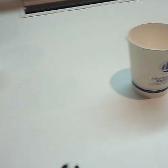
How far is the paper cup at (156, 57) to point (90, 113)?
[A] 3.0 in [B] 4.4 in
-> B
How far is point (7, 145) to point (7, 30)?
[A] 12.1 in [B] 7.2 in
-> A
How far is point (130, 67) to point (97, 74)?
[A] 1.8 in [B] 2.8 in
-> B
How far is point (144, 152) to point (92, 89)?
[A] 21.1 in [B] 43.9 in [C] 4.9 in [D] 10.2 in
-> C
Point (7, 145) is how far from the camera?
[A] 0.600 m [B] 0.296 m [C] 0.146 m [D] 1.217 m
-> B
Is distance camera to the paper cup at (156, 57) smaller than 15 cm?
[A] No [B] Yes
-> A
